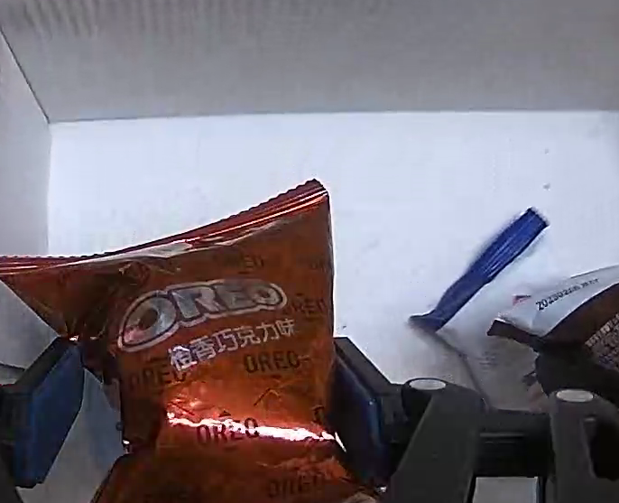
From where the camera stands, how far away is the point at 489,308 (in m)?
0.246

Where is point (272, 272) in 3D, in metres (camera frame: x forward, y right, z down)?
(0.146, -0.008, 0.004)

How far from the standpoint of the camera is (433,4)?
202 mm

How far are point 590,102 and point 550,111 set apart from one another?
0.019 metres

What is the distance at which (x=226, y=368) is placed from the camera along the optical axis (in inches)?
5.03

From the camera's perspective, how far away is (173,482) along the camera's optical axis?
0.120 m

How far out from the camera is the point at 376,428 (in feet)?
0.366

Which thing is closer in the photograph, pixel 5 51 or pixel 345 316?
pixel 5 51

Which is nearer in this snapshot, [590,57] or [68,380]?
[68,380]

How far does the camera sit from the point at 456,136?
276 millimetres

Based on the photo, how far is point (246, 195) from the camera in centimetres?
25.9

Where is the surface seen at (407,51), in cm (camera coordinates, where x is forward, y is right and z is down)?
(23.0, 3.6, -6.9)

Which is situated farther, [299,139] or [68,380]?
[299,139]

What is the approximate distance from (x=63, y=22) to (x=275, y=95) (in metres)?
0.090

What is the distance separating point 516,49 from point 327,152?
85mm

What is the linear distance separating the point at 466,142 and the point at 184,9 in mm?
136

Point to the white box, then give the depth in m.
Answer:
(373,23), 0.211 m

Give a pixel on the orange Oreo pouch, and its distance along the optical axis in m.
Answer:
(224, 367), 0.128 m

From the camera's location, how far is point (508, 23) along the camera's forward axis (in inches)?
8.46
